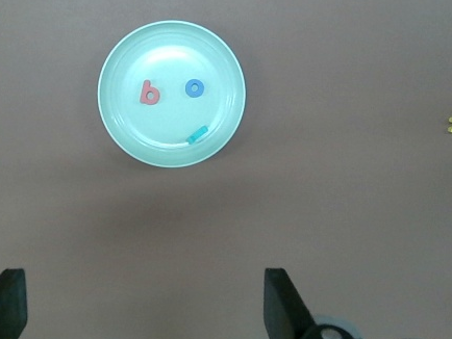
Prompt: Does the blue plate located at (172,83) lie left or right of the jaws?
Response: right

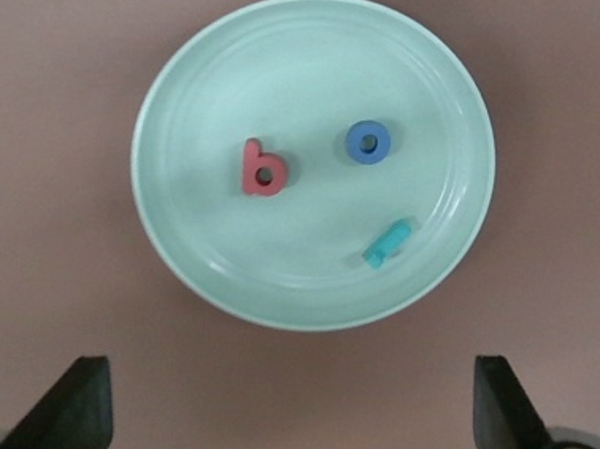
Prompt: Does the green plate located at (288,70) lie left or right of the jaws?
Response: left

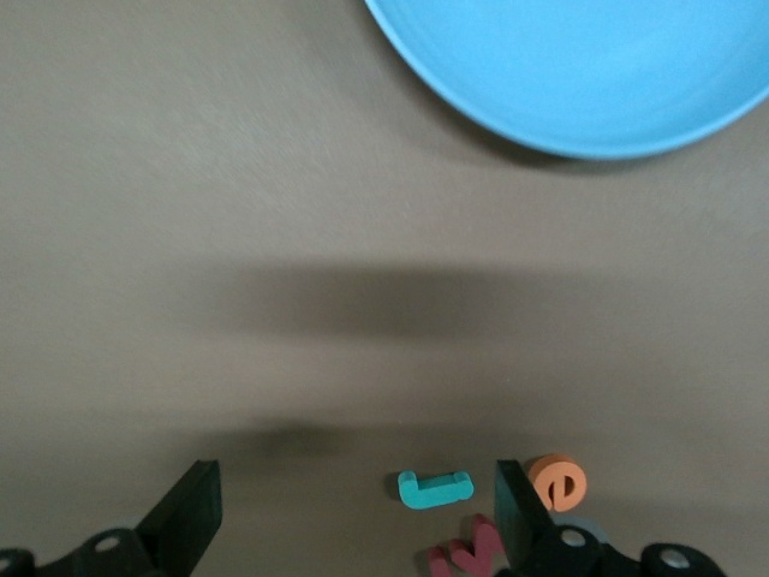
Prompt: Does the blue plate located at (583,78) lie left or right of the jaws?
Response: right

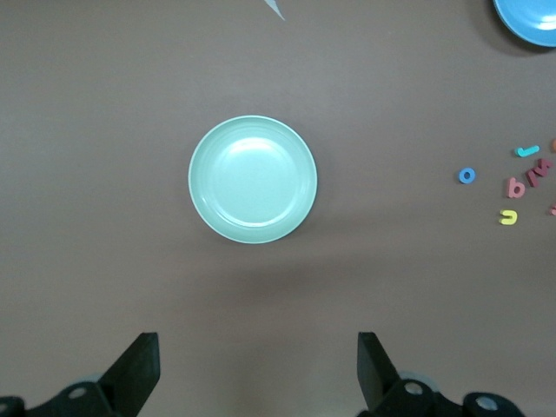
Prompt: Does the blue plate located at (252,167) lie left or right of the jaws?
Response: left

